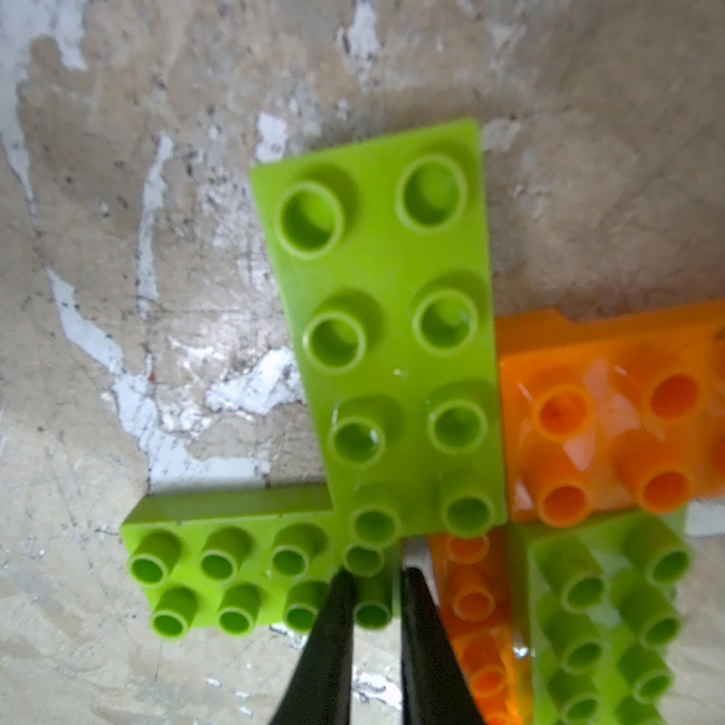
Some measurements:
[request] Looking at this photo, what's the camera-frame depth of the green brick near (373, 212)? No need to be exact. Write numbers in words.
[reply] two inches
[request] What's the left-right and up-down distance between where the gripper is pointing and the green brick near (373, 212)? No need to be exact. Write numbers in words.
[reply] left: zero inches, up: three inches
